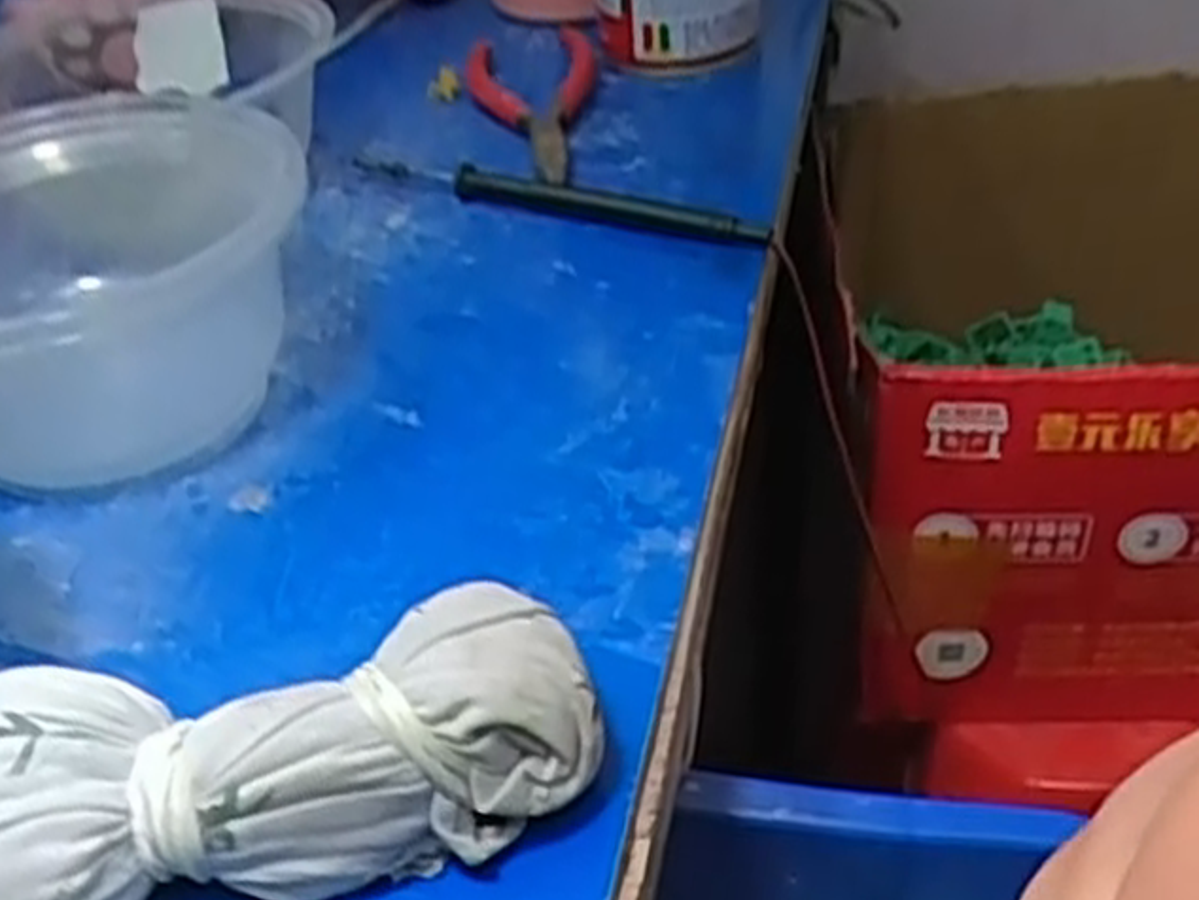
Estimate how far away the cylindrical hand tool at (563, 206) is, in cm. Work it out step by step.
Opposite edges: (353, 163), (772, 233)
Actual span parallel to the image plane ≈ 14.4 cm
Apparent span = √((772 − 353)² + (233 − 163)²) = 425 px
Focal length ≈ 1450 px
Distance from the camera = focal length × actual span ÷ apparent span = 1450 × 14.4 ÷ 425 = 49.1 cm
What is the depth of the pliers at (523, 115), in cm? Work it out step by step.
Opposite edges: (561, 26), (561, 184)
Actual span parallel to the image plane ≈ 6.0 cm
Apparent span = 184 − 26 = 158 px
Distance from the camera = focal length × actual span ÷ apparent span = 1450 × 6.0 ÷ 158 = 55.1 cm
